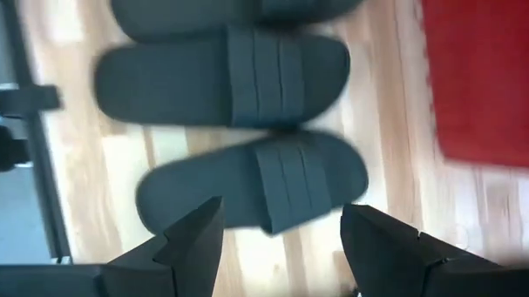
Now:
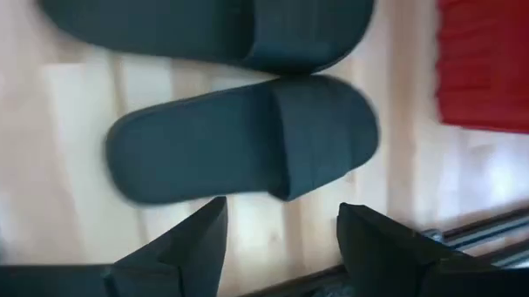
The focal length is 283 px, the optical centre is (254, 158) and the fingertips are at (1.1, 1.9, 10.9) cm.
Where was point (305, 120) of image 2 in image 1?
[282, 167]
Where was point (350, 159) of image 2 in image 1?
[330, 199]
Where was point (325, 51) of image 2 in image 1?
[301, 111]
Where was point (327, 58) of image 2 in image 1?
[304, 116]
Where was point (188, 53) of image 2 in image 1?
[194, 120]
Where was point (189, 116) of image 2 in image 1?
[196, 168]
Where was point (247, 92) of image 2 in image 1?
[240, 147]
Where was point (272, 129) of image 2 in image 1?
[257, 175]
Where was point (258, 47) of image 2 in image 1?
[237, 116]
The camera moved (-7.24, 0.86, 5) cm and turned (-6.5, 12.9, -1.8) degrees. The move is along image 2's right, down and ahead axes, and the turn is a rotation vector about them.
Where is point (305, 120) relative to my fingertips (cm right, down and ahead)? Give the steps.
Match in image 1: (282, 167)
Lens distortion: small
Without the rotation = (282, 167) rotated by (6.5, -12.9, 1.8) degrees = (218, 135)
Shift in x = 218 − 305 = -87 px
Pixels from centre = 218 − 254 = -36 px
Depth = (focal length × move right − pixels from centre × move ahead) ÷ shift = (283 × (-7.24) − (-36) × 5) ÷ (-87) = (-2048.92 − (-180)) ÷ (-87) = -1868.92 ÷ (-87) = 21.5 cm
Right of the camera = (x − centre x) × depth ÷ focal length = (305 − 254) × 21.5 ÷ 283 = 3.9 cm
Down from the camera = (y − centre y) × depth ÷ focal length = (120 − 158) × 21.5 ÷ 283 = -2.9 cm
Offset = (right, down, depth) − fingertips = (3.9, -2.9, 21.5) − (1.1, 1.9, 10.9) = (2.8, -4.8, 10.6) cm
Between the fingers? no
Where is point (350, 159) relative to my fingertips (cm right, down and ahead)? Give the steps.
Match in image 1: (330, 199)
Lens distortion: small
Without the rotation = (330, 199) rotated by (6.5, -12.9, 1.8) degrees = (263, 167)
Shift in x = 263 − 350 = -87 px
Pixels from centre = 263 − 254 = 9 px
Depth = (focal length × move right − pixels from centre × move ahead) ÷ shift = (283 × (-7.24) − 9 × 5) ÷ (-87) = (-2048.92 − 45) ÷ (-87) = -2093.92 ÷ (-87) = 24.1 cm
Right of the camera = (x − centre x) × depth ÷ focal length = (350 − 254) × 24.1 ÷ 283 = 8.2 cm
Down from the camera = (y − centre y) × depth ÷ focal length = (159 − 158) × 24.1 ÷ 283 = 0.1 cm
Offset = (right, down, depth) − fingertips = (8.2, 0.1, 24.1) − (1.1, 1.9, 10.9) = (7.1, -1.8, 13.2) cm
Between the fingers? no
